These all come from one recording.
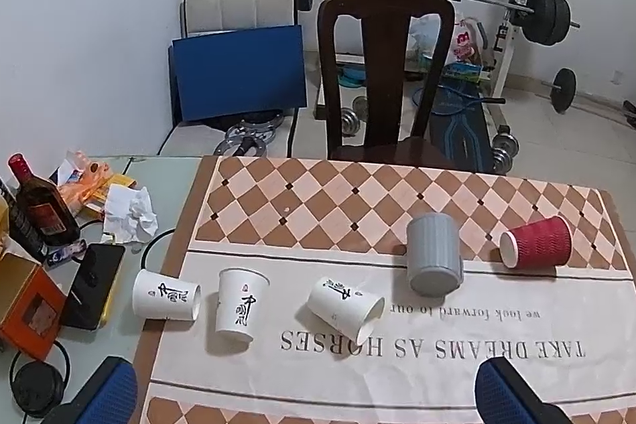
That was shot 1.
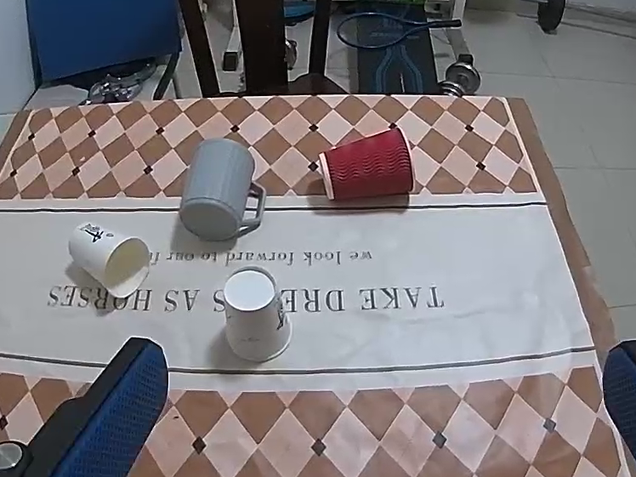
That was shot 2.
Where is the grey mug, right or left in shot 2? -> left
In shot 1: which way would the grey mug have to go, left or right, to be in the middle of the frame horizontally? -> left
